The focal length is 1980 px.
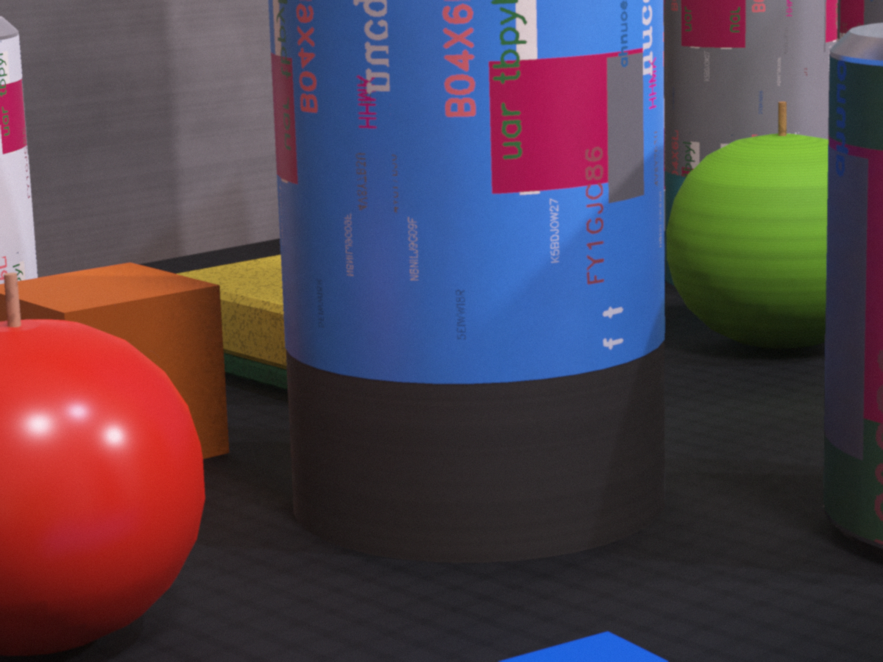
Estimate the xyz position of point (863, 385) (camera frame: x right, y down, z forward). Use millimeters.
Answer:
(88, 11, 415)

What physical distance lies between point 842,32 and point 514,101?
0.507 metres

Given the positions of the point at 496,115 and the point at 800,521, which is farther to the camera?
the point at 800,521

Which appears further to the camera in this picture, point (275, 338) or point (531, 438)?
point (275, 338)

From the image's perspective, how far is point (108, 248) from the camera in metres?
0.896

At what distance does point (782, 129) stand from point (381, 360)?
221 mm

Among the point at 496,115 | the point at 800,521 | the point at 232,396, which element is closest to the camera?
the point at 496,115

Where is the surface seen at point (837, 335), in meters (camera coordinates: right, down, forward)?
(0.084, 0.001, 0.424)

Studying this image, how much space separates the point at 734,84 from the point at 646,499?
0.857ft

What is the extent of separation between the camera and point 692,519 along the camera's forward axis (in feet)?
1.484

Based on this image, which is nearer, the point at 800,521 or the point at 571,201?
the point at 571,201

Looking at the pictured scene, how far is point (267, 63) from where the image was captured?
37.12 inches

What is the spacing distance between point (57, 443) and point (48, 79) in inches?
20.93

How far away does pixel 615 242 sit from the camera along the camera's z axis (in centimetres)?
42.5

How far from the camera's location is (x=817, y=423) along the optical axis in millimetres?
527

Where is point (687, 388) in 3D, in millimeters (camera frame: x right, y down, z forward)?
(70, 16, 567)

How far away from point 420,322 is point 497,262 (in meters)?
0.021

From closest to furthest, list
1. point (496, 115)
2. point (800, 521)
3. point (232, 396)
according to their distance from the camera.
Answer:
point (496, 115), point (800, 521), point (232, 396)

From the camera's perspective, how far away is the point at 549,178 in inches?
16.24

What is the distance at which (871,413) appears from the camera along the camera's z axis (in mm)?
414

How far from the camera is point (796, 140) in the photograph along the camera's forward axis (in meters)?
0.595

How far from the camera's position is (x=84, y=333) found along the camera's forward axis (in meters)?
0.379

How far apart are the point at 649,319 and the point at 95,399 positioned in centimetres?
13.4
